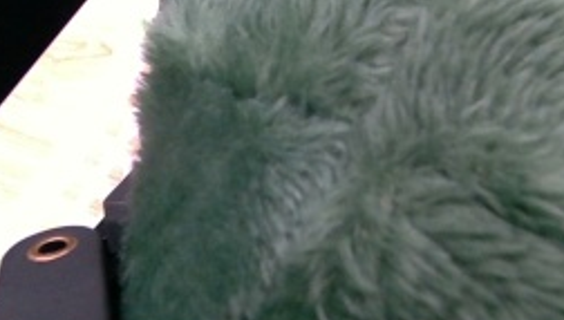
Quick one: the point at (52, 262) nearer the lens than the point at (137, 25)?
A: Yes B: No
A
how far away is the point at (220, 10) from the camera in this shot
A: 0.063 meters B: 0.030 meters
A
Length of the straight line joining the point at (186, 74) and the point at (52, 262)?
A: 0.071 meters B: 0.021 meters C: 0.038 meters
C
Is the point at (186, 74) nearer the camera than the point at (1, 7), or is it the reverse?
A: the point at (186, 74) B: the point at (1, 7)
A
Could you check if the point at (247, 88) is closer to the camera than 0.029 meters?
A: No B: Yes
A
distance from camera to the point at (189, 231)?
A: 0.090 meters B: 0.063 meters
B
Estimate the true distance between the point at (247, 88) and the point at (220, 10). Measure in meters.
0.012 meters.
